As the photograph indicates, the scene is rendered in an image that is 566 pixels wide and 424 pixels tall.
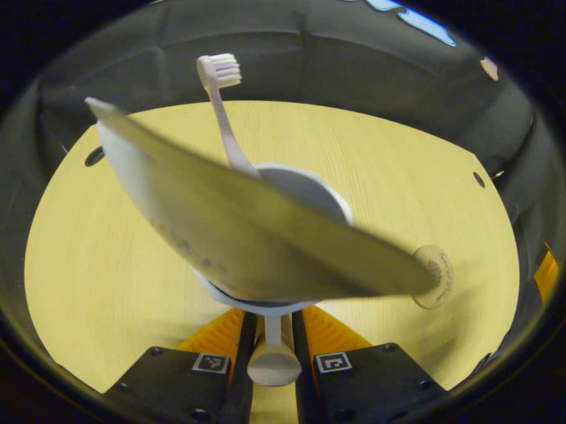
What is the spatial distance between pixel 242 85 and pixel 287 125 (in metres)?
0.189

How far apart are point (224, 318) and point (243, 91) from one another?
1.537ft

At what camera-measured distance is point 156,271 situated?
0.555 ft

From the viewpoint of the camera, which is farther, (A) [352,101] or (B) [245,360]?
(A) [352,101]

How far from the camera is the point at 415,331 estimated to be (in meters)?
0.160

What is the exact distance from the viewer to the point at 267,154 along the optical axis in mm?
260

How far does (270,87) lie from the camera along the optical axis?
359 millimetres

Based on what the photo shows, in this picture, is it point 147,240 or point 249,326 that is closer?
point 249,326

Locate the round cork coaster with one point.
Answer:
[436,276]

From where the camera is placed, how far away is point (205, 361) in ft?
0.169

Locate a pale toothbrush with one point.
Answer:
(230,140)

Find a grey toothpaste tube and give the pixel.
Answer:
(243, 233)

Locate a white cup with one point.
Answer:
(305, 190)

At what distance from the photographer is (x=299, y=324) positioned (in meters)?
0.092

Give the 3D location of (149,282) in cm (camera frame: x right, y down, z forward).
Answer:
(-14.0, 8.4, 16.1)

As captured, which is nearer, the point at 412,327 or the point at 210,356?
the point at 210,356

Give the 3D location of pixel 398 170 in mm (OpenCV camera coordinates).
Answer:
(189, -77, 279)

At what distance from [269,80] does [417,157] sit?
0.355 meters

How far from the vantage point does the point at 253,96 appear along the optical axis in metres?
0.380

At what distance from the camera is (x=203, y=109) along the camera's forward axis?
0.305m

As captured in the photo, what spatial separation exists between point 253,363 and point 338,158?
282mm
